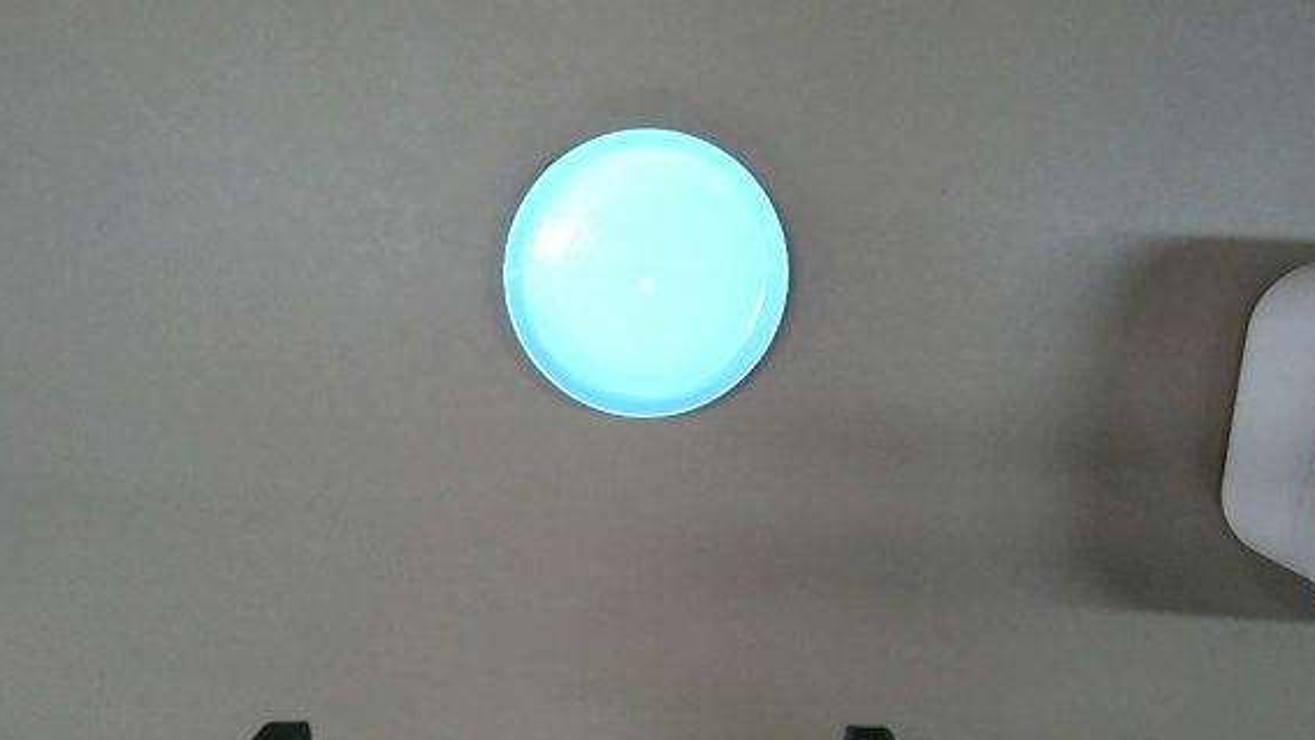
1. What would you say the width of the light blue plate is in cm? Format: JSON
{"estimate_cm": 18.8}
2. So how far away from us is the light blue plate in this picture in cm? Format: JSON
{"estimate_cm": 60.2}
